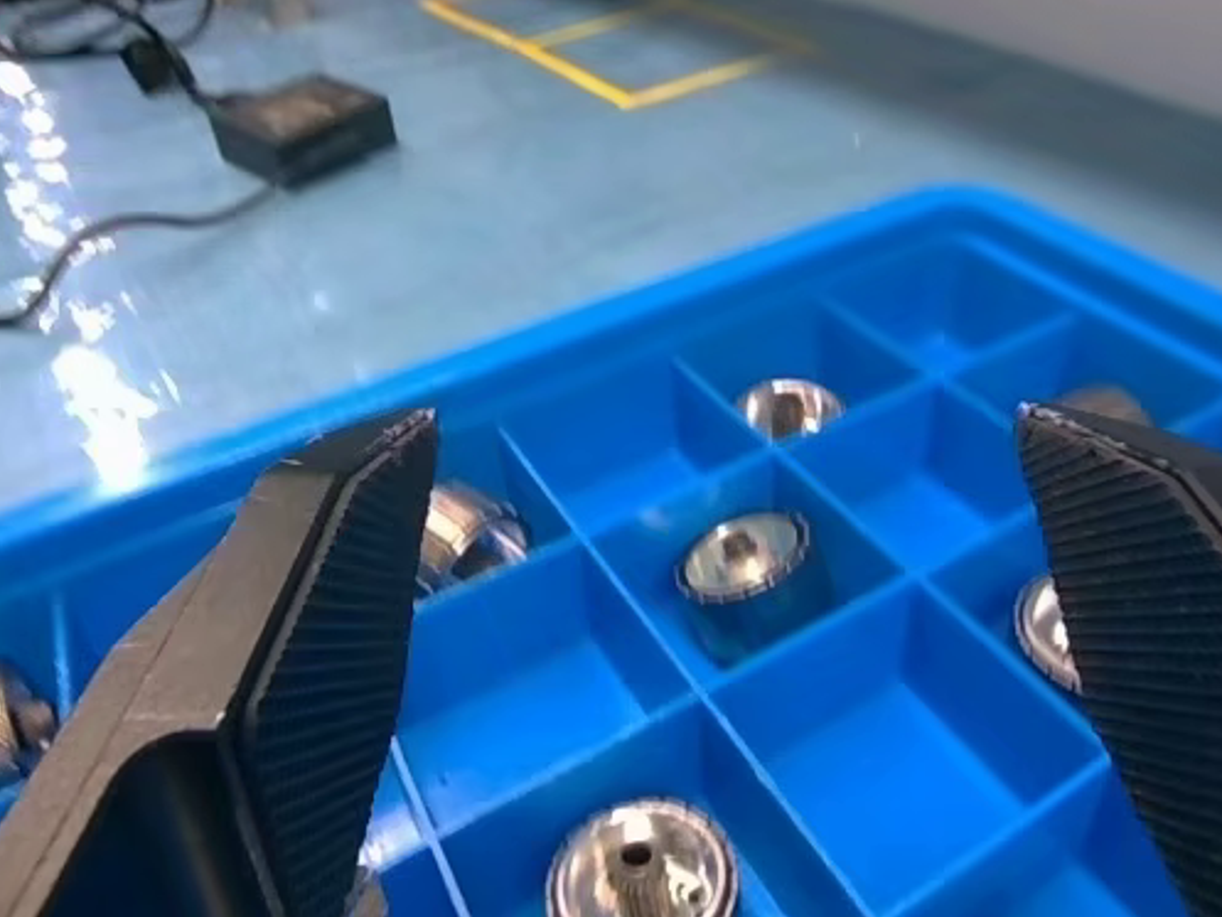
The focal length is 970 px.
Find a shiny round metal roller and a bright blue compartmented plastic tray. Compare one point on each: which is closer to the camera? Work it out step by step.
Shiny round metal roller: pixel (647, 859), depth ≈ 18.1 cm
Bright blue compartmented plastic tray: pixel (888, 765), depth ≈ 21.1 cm
Compare the depths: 18.1 < 21.1
Answer: shiny round metal roller
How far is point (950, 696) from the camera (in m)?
0.212
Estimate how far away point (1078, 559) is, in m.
0.092
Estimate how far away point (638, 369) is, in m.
0.270
